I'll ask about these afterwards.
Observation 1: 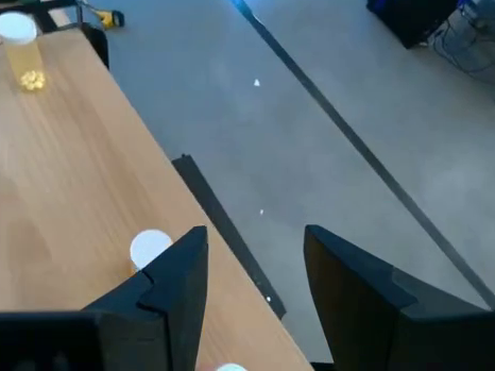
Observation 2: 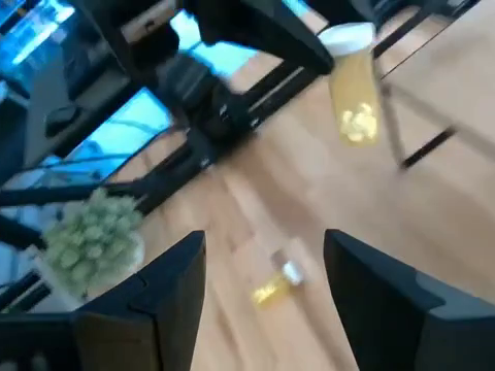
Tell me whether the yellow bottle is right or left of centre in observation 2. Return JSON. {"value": "right"}
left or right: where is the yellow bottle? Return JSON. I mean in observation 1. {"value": "left"}
